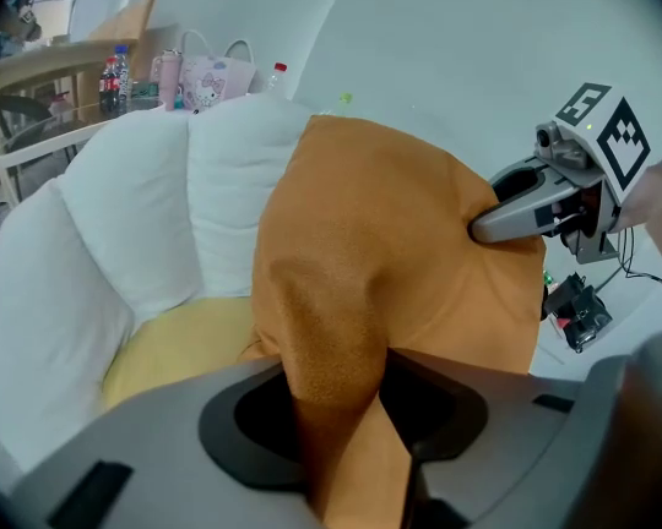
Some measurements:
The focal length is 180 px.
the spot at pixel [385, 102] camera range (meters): 0.46
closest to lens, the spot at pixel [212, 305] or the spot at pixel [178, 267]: spot at pixel [178, 267]
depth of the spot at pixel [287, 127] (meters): 0.27
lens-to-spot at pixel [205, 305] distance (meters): 0.30
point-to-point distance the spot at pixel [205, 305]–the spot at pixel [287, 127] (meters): 0.34
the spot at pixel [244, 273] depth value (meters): 0.32
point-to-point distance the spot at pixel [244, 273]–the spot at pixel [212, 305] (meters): 0.08
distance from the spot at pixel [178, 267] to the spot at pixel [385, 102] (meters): 0.69
